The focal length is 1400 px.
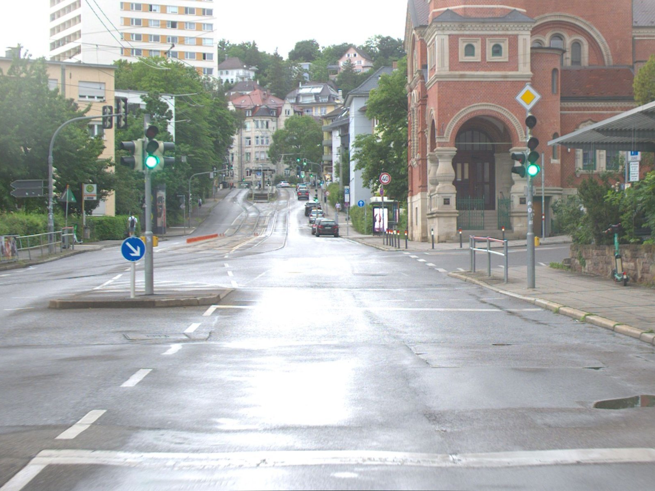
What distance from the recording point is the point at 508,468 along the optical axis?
27.3 ft

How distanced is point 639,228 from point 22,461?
76.3ft

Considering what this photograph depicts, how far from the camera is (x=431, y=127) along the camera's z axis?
77.6m

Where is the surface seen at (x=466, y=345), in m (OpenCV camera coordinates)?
(1.65, 1.17, 16.60)

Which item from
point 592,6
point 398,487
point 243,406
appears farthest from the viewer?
point 592,6

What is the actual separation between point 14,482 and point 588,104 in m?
65.3

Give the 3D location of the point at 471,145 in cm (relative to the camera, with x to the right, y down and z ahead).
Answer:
(732, -503, 7104)

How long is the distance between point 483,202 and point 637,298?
47.6 meters

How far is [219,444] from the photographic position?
919 centimetres

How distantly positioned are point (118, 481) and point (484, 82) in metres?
60.2

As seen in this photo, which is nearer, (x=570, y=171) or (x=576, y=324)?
(x=576, y=324)

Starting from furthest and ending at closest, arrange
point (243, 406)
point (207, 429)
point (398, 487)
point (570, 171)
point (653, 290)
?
point (570, 171)
point (653, 290)
point (243, 406)
point (207, 429)
point (398, 487)

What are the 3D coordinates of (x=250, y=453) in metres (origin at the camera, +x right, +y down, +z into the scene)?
(-0.48, 1.30, 8.81)

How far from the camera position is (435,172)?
246 ft

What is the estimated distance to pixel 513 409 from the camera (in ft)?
35.8

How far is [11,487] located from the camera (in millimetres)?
7676

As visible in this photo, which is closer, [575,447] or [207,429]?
[575,447]

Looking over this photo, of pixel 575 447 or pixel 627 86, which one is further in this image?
pixel 627 86

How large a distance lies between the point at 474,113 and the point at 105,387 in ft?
183

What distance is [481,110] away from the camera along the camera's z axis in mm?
66737

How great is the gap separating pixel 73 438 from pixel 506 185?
62.9 meters

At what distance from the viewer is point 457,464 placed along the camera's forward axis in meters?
8.55

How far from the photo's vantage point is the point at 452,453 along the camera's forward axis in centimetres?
893
